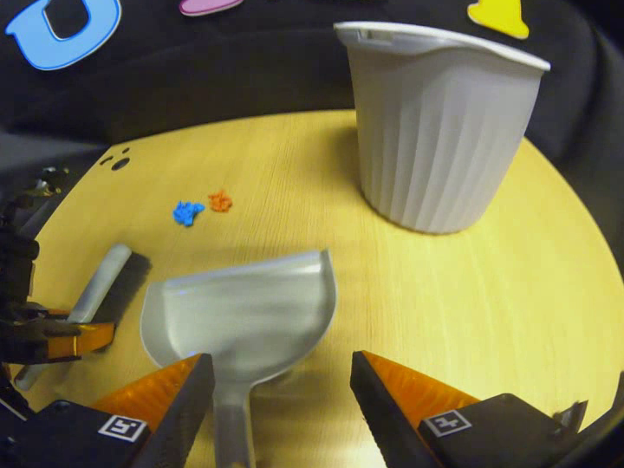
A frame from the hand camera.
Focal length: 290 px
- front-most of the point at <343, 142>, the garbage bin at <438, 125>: garbage bin at <438, 125>
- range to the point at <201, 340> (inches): 9.8
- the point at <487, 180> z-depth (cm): 25.3
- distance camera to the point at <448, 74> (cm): 15.9
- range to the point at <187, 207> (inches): 14.8
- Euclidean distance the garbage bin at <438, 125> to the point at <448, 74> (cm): 5.7
